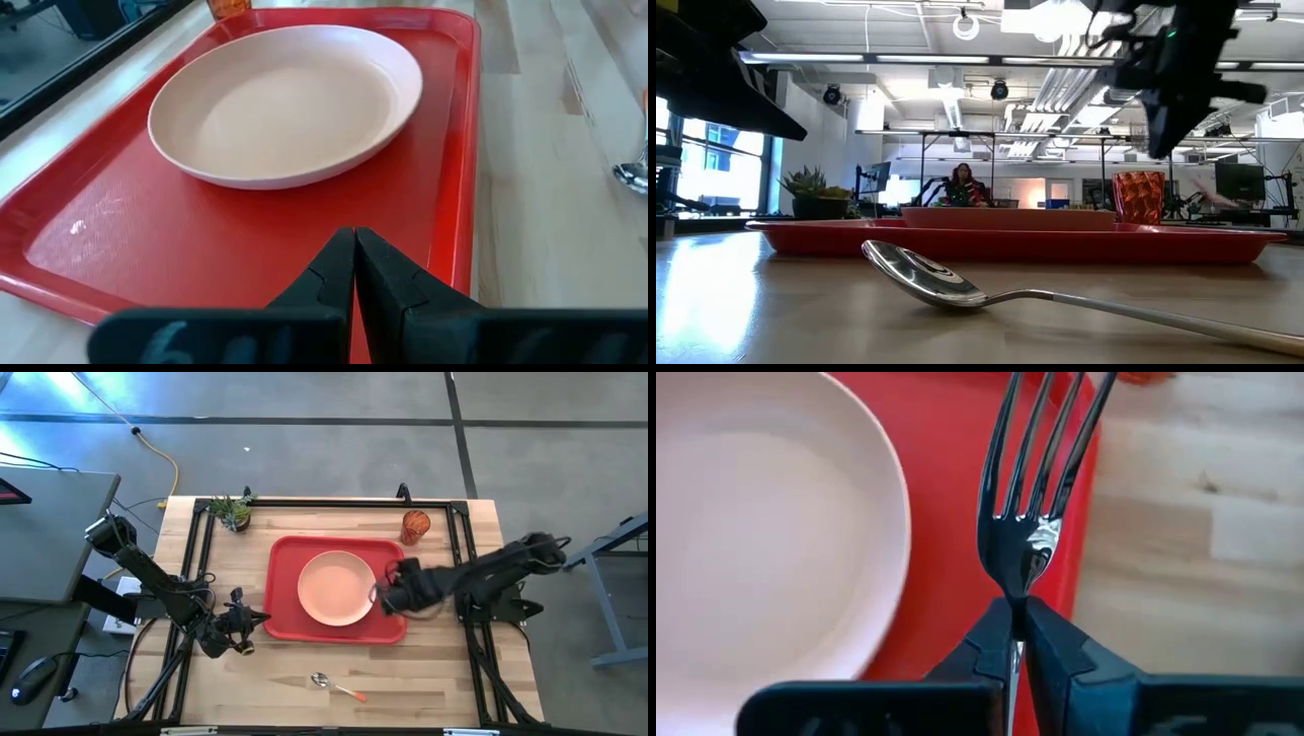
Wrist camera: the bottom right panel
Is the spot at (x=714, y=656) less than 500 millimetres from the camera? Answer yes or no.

Yes.

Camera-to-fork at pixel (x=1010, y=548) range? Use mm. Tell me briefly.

Somewhere near 106 millimetres.

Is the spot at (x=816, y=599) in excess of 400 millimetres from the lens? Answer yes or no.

No.

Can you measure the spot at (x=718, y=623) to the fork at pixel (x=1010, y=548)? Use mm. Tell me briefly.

Roughly 229 millimetres.

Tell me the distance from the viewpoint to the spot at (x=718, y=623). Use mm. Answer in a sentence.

That's 223 millimetres.

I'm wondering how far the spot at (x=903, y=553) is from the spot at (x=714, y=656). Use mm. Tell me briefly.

Looks like 149 millimetres.

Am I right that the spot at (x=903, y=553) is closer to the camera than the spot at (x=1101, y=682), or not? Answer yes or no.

No.

